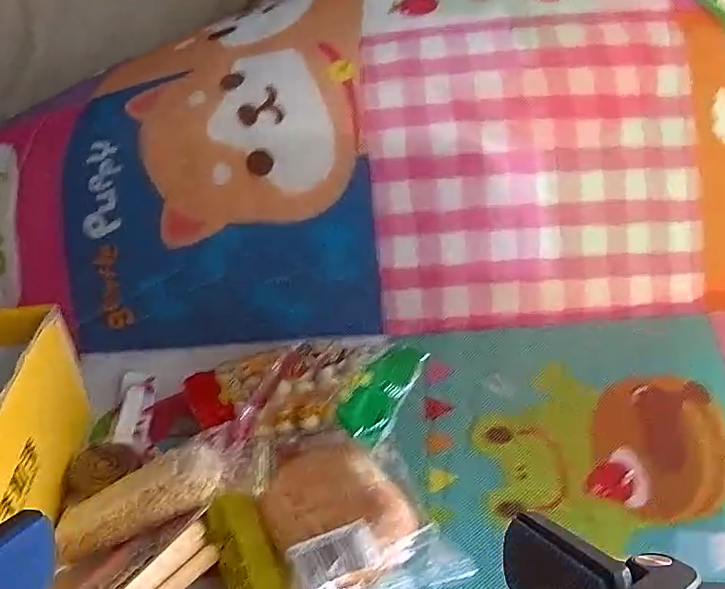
> Estimate how far from the lens pixel x=507, y=382 is. (in millimetres) Use a full sentence.
The distance from the camera to pixel x=507, y=382 is 369 mm.
> Let me know the depth of pixel x=598, y=66. (in millimetres) Use a full sentence.
In this image, the depth of pixel x=598, y=66 is roughly 383 mm.
> I want to know how far pixel x=447, y=427 is from the camera. (in millimetres) Use a full sentence.
Measured from the camera, pixel x=447, y=427 is 353 mm away.
> What's farther from the viewpoint: pixel x=27, y=475 or pixel x=293, y=112? Use a full sentence.
Measured from the camera, the farther of pixel x=27, y=475 and pixel x=293, y=112 is pixel x=293, y=112.
> Could you estimate how far pixel x=554, y=288 is from the camera, in millimetres? Use a full sentence.
Pixel x=554, y=288 lies at roughly 394 mm from the camera.
> Find the real distance, not the image one, between pixel x=27, y=475 and pixel x=293, y=112. (in millimetres) Use a full sentence.
The Euclidean distance from pixel x=27, y=475 to pixel x=293, y=112 measures 255 mm.
> depth from camera for pixel x=616, y=317
(in millimetres) Use a full sentence.
Pixel x=616, y=317 is at a depth of 394 mm.
